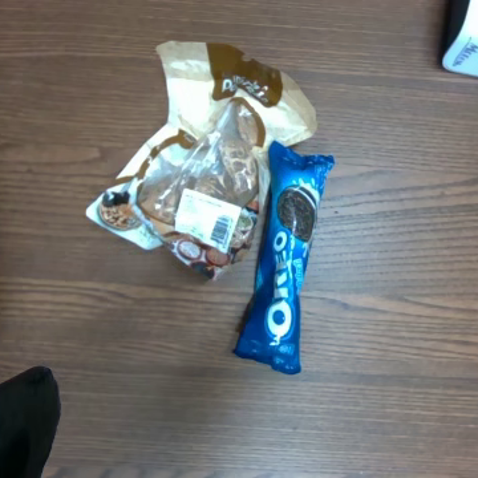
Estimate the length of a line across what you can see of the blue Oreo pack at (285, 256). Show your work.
Real size ≈ 18.1 cm
Endpoints: (267, 363), (303, 156)
Apparent size = √((303 - 267)² + (363 - 156)²) = 210 px
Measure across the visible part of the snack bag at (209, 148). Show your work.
Real size ≈ 17.0 cm
Endpoints: (166, 246), (248, 60)
Apparent size = √((248 - 166)² + (246 - 60)²) = 203 px
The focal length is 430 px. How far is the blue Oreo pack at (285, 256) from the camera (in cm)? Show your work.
Distance from the camera = focal length × real size / apparent size = 430 × 18.1 / 210 = 37.1 cm
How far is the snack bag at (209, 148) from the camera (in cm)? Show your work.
Distance from the camera = focal length × real size / apparent size = 430 × 17.0 / 203 = 36.0 cm
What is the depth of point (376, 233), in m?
0.41
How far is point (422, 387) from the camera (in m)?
0.40
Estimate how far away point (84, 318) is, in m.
0.39
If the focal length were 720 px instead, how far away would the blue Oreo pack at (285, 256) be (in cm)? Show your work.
Distance from the camera = focal length × real size / apparent size = 720 × 18.1 / 210 = 62.1 cm
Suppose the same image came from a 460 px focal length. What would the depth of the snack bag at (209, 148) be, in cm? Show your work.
Distance from the camera = focal length × real size / apparent size = 460 × 17.0 / 203 = 38.5 cm
